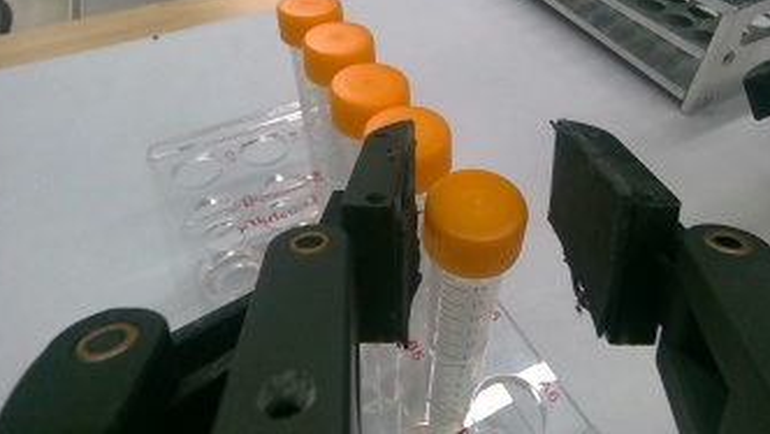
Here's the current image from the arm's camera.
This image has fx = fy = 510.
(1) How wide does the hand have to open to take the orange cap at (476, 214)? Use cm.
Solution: 1.9 cm, roughly.
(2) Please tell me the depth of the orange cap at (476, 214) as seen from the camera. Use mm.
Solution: It's about 96 mm away.
